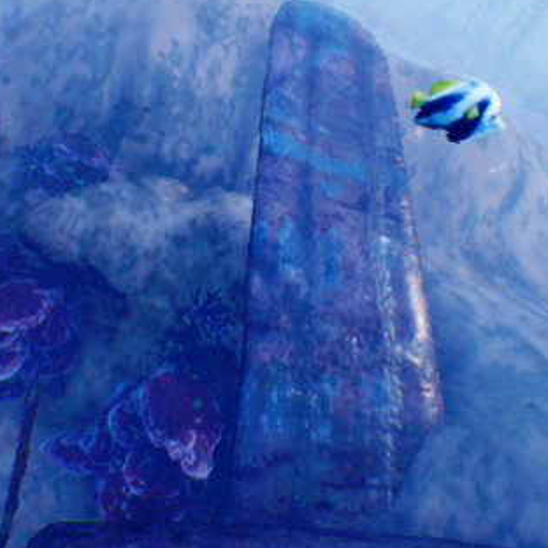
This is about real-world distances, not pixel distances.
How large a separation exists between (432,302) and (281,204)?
2.83 metres

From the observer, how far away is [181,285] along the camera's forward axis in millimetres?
6709

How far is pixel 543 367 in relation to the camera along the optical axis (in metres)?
7.26

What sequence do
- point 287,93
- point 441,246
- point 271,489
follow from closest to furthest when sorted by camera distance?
point 271,489 < point 287,93 < point 441,246

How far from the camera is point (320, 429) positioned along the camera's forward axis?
6.24 metres

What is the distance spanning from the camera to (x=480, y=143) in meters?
9.71

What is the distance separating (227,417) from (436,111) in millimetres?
3816

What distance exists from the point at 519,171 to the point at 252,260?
6123 mm

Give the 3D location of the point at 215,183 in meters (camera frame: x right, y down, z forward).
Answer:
(-0.93, -1.45, 8.61)

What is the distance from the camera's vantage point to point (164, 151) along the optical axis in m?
8.47

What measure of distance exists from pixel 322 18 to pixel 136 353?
4.79m

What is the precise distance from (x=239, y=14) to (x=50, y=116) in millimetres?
3540

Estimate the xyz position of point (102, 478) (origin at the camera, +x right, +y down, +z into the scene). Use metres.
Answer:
(-1.60, 1.84, 5.46)

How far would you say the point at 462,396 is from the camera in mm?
7121

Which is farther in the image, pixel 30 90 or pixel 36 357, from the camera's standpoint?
pixel 30 90

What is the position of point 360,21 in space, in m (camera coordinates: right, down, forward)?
(4.76, -13.92, 29.50)

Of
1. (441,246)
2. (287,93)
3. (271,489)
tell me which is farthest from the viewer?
(441,246)

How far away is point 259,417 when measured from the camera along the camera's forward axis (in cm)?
594

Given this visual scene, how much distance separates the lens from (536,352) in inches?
294

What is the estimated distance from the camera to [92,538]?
4593 mm

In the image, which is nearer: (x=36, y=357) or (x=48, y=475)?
(x=48, y=475)

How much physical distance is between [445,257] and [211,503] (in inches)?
200

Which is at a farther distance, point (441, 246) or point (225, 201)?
point (441, 246)
